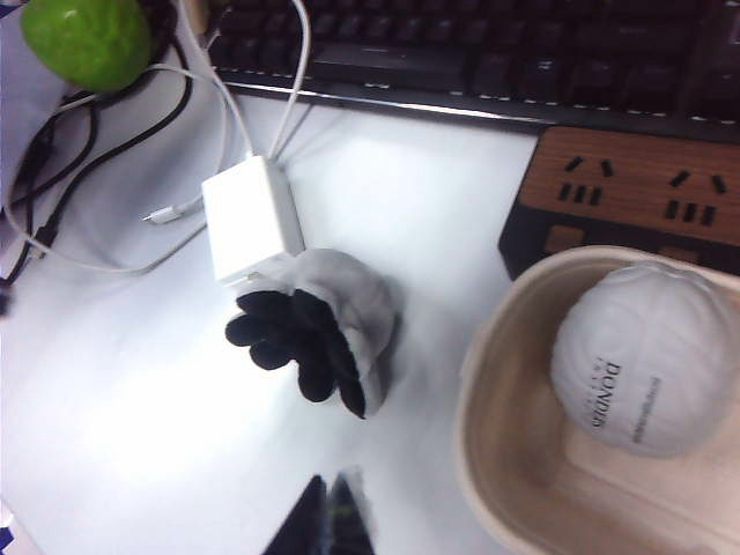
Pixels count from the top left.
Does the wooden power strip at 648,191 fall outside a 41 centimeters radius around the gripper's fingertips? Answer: no
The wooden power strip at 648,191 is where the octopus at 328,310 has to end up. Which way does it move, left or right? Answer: right
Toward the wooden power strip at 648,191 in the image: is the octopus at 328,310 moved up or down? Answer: up
